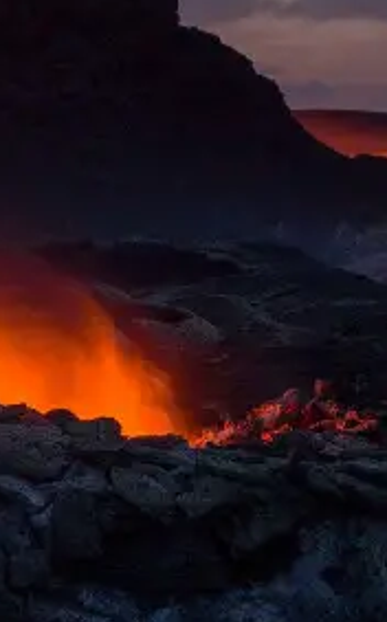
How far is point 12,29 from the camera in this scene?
29.5 m

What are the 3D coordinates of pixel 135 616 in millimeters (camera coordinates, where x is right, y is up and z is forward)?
(-400, -2079, 8807)

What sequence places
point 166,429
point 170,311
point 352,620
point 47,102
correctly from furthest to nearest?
point 47,102, point 170,311, point 166,429, point 352,620

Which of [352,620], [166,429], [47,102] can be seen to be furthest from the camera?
[47,102]

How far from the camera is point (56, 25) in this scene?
3000cm

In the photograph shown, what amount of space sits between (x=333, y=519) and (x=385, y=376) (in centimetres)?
431

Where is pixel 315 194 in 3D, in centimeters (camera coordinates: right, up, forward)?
(295, 283, 3092)

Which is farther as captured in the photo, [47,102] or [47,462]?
[47,102]

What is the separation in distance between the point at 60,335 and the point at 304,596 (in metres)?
7.26

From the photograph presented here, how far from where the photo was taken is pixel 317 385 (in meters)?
13.2

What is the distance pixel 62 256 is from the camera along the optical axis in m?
21.5

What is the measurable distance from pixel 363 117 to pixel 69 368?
159 ft

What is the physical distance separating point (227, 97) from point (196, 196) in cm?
379

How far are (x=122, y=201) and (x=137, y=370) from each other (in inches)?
509

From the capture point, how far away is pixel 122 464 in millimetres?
9833

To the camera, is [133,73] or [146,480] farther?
[133,73]

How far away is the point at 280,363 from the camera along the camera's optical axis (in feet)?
49.8

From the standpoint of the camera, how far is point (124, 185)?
28.1 m

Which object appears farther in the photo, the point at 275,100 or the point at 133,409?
the point at 275,100

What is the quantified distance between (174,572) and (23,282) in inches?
355

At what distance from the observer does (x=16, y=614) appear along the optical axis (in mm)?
8625

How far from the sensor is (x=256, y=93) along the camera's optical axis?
105 ft

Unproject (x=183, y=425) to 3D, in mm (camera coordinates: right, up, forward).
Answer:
(-107, -1201, 13548)
